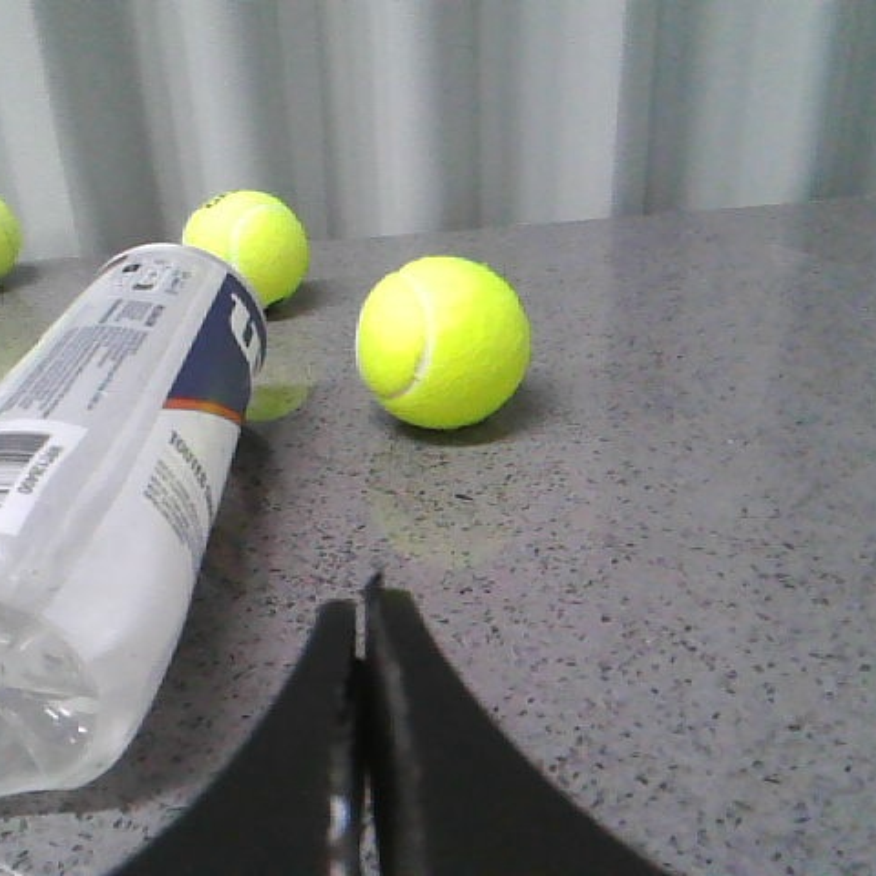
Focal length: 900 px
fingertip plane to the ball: 8.3 inches
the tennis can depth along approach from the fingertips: 3.1 inches
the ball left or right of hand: right
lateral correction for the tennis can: left
